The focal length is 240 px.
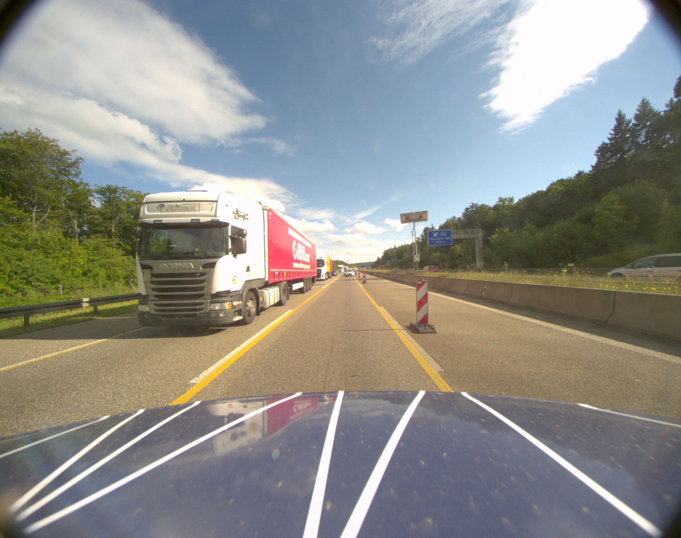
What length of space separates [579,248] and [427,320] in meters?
38.5

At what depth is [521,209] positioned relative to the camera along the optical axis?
74.8m

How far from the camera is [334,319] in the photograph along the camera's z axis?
801 cm

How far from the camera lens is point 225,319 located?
5.82 m

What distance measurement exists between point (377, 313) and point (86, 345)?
815 centimetres

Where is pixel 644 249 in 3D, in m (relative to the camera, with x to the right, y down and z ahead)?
(30.79, -2.27, 24.30)

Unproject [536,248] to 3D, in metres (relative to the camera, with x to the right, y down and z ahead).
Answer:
(28.86, -3.48, 35.50)

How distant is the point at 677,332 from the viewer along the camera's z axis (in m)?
4.51

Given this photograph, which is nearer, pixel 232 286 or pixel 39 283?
pixel 232 286

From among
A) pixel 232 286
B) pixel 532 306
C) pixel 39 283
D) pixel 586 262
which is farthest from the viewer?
pixel 586 262

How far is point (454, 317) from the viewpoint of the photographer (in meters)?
7.75

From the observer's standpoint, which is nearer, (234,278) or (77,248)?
(234,278)

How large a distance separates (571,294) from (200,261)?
9.98 m

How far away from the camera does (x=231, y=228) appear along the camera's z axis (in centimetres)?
619

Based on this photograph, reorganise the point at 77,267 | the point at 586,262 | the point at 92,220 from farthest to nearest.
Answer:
1. the point at 92,220
2. the point at 586,262
3. the point at 77,267

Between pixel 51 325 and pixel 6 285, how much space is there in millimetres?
8715

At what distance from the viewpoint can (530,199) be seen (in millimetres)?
70428

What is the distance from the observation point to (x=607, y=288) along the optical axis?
6606mm

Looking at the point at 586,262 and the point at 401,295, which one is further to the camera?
the point at 586,262

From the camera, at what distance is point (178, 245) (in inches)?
281

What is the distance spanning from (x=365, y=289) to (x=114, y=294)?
1678cm

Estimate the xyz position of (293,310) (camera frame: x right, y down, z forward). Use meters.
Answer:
(-2.04, 1.64, 10.07)

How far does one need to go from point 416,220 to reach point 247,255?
839 inches
